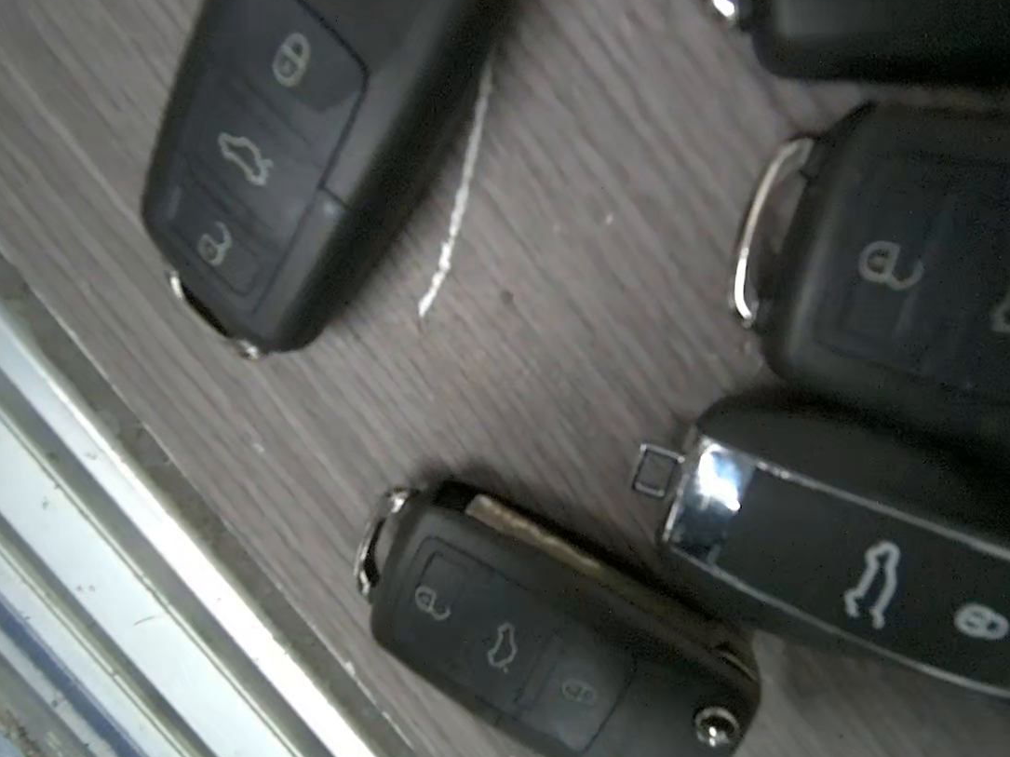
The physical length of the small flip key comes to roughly 6.7 centimetres.
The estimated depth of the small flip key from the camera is 9.4 centimetres.
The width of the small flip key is 3.2 centimetres.
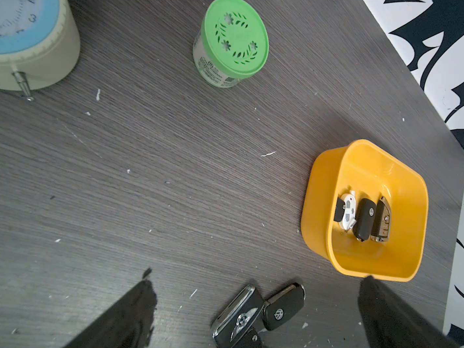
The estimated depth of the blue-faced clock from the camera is 12.6 centimetres.
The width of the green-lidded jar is 6.9 centimetres.
